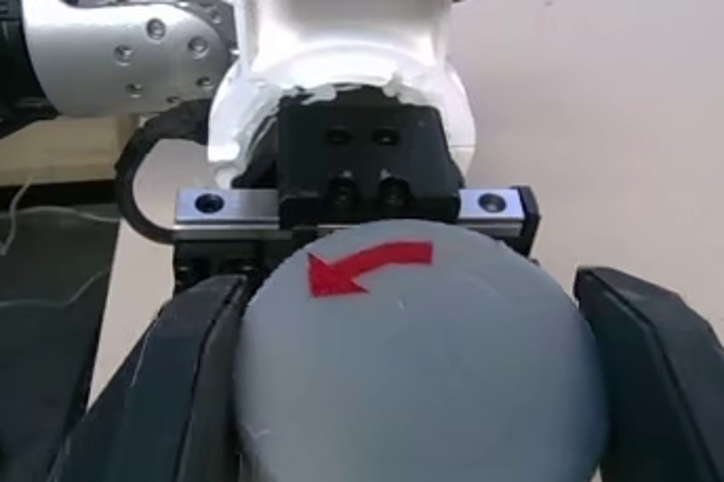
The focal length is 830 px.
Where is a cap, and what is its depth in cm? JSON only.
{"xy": [413, 400], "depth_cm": 10.4}
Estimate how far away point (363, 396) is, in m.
0.104
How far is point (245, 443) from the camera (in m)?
0.104
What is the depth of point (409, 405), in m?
0.104
